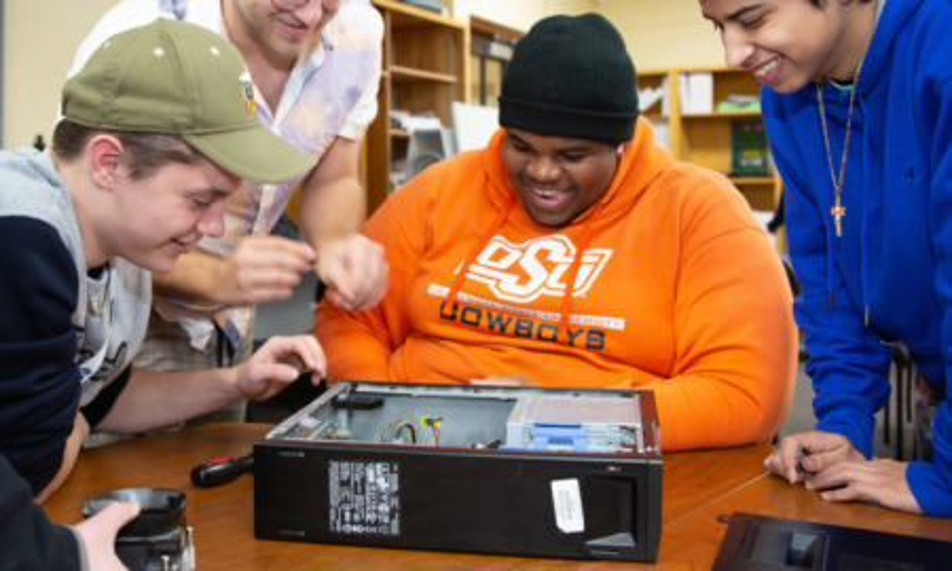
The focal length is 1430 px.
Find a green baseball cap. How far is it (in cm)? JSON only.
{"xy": [182, 98], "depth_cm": 148.8}
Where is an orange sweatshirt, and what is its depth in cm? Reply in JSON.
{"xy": [616, 305], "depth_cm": 183.4}
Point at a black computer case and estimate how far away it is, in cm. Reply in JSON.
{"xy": [466, 472], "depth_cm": 130.8}
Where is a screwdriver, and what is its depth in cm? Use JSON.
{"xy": [221, 470], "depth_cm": 153.6}
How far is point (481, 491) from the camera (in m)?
1.31
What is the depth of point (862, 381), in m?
1.67
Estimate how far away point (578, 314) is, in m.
1.85
